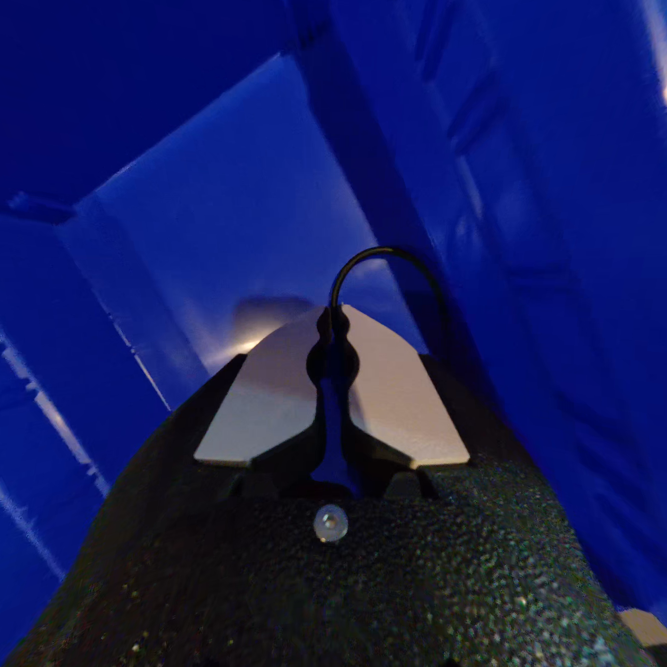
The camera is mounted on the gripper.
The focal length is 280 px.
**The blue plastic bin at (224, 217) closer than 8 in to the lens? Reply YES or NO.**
YES.

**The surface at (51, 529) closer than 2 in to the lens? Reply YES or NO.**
NO.

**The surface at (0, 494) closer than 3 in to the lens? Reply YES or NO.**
NO.

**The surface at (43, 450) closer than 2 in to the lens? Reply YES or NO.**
NO.

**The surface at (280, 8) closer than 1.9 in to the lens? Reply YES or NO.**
NO.

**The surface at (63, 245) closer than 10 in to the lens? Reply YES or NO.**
YES.

